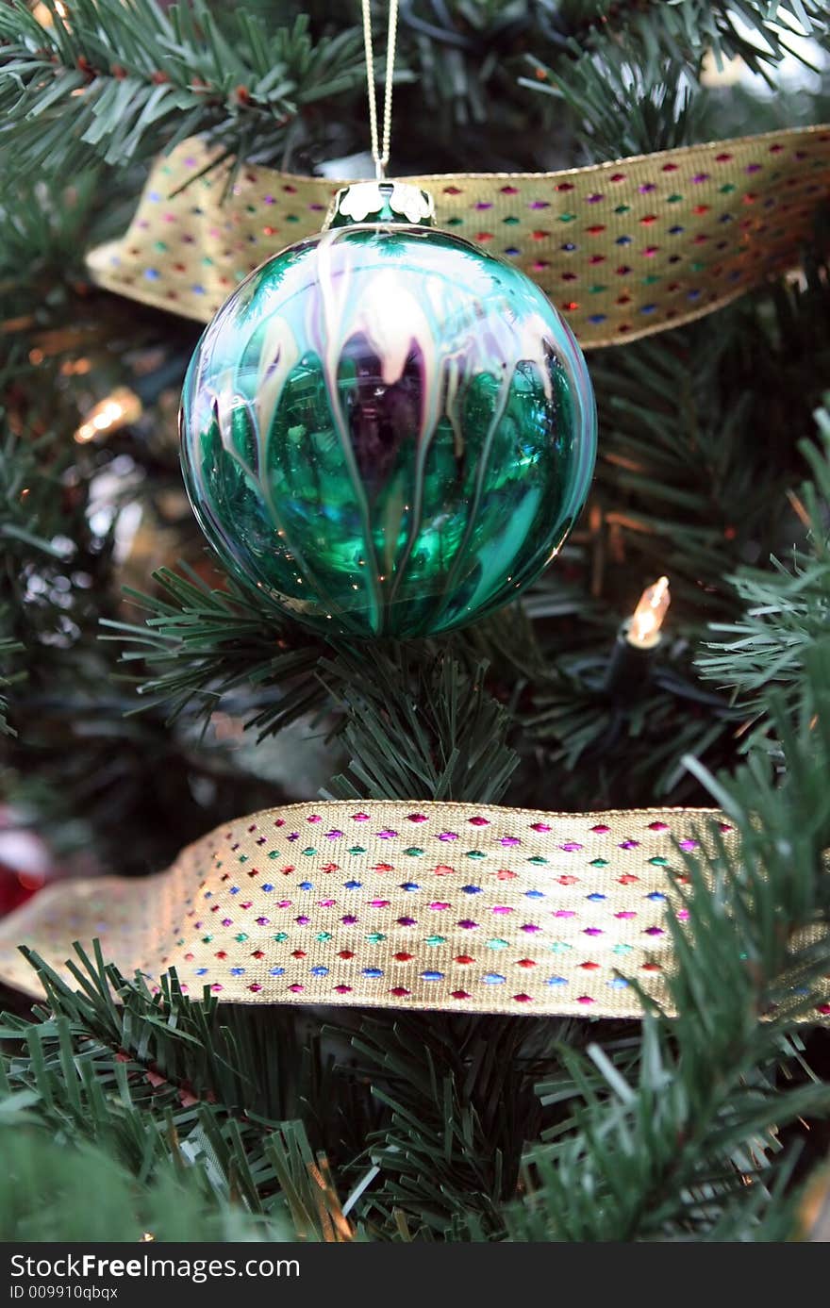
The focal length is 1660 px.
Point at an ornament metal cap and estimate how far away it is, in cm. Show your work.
Pixel: (381, 205)
Opposite edges: (329, 208), (434, 203)
Span in the image = √((434 - 329)² + (208 - 203)²) = 105 px
True span ≈ 1.9 cm
Depth = focal length · true span / span in the image = 1660 · 1.9 / 105 = 30.0 cm
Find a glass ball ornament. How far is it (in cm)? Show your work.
Pixel: (385, 425)
Opposite edges: (377, 186), (397, 637)
Span in the image = √((397 - 377)² + (637 - 186)²) = 451 px
True span ≈ 7.6 cm
Depth = focal length · true span / span in the image = 1660 · 7.6 / 451 = 28.0 cm
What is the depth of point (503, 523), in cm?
28.1
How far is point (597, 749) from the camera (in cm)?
35.9
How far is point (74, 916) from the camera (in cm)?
37.9
